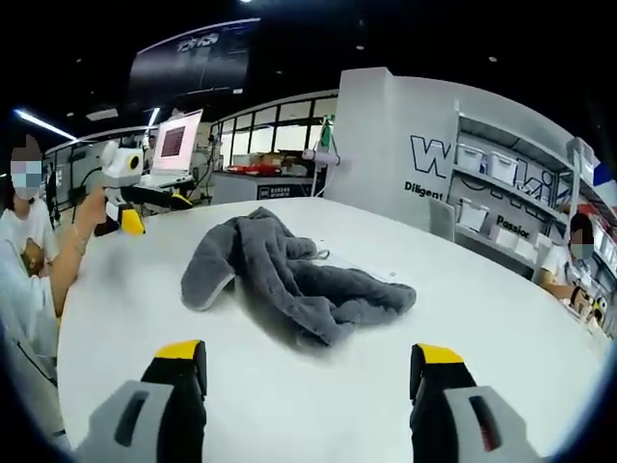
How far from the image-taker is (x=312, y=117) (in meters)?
3.218

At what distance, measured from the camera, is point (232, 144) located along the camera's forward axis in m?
4.851

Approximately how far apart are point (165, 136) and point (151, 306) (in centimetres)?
74.9

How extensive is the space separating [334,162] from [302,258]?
2219 mm

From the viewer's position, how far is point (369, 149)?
2388 mm

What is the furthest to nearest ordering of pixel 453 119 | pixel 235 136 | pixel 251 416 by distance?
pixel 235 136 → pixel 453 119 → pixel 251 416

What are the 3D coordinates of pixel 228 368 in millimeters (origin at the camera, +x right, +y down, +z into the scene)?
(-82, 121, 169)

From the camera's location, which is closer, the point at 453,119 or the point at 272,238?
the point at 272,238

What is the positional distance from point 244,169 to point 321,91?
2.241 meters

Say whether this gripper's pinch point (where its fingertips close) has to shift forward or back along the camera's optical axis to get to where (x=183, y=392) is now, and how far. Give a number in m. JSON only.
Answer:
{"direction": "back", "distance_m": 0.068}

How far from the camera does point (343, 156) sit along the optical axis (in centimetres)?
261.5

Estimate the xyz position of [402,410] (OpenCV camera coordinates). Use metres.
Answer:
(0.092, 0.159, 0.138)

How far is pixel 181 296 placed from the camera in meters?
0.254

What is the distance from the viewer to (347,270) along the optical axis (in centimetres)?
29.7

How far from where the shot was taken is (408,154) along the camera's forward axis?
2141 mm

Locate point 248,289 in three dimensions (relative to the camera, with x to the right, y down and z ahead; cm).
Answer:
(-9.4, 6.2, 30.1)

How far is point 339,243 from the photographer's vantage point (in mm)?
530

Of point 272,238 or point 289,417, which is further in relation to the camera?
point 272,238

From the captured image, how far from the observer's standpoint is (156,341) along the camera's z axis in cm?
16.9

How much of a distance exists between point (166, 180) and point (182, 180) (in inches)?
2.33

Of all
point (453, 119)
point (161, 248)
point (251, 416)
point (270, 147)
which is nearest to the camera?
point (251, 416)

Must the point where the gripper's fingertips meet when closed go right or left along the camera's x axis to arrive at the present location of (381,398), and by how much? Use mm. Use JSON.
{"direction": "right", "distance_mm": 61}

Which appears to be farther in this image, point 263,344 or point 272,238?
point 272,238

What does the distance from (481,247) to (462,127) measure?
4.495 feet

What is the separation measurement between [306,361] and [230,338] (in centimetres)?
9.0

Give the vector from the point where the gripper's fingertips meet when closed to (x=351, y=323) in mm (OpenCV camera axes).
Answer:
(42, 38, 114)

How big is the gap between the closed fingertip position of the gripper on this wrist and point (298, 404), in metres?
0.091
